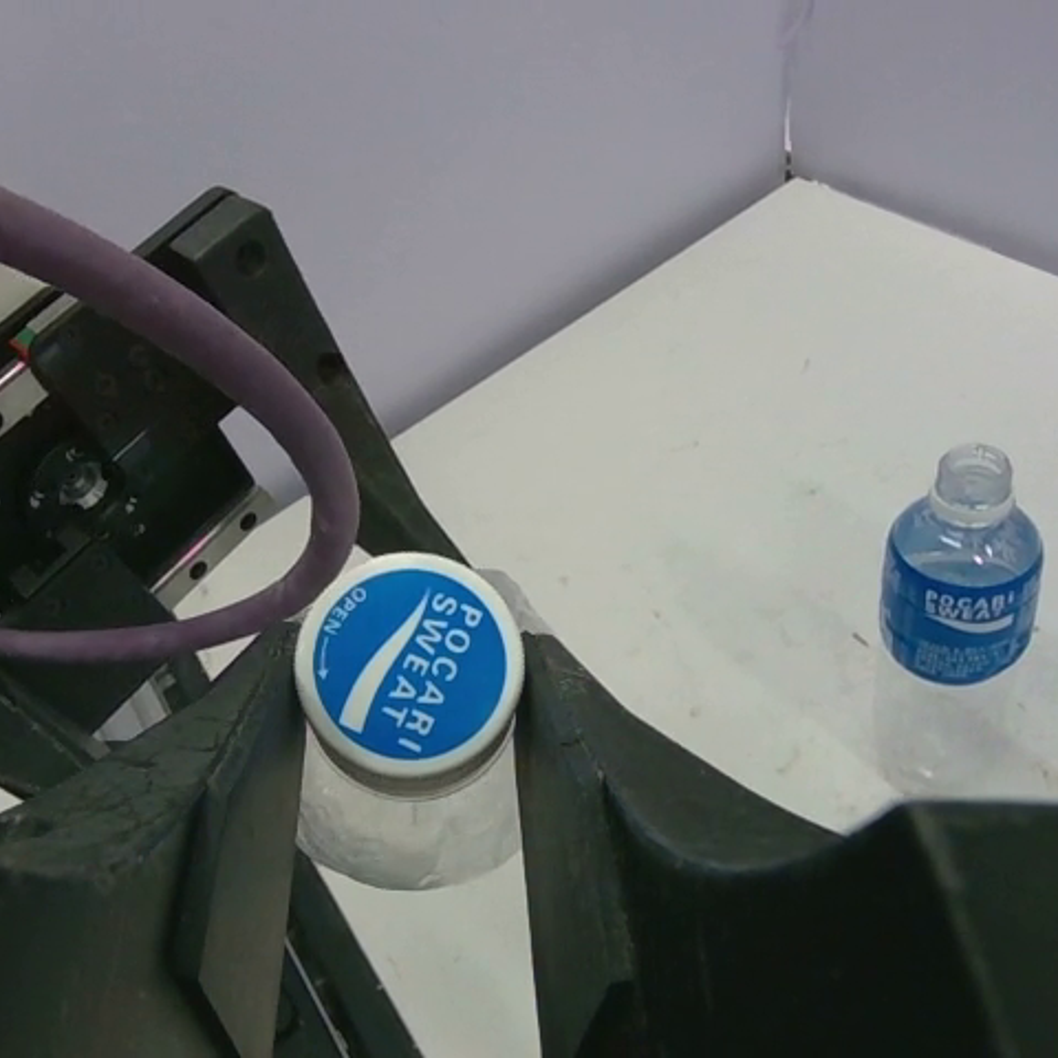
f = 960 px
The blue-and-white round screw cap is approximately 3 cm in width.
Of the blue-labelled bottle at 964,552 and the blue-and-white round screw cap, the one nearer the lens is the blue-and-white round screw cap.
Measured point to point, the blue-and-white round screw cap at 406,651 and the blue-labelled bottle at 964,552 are 36 cm apart.
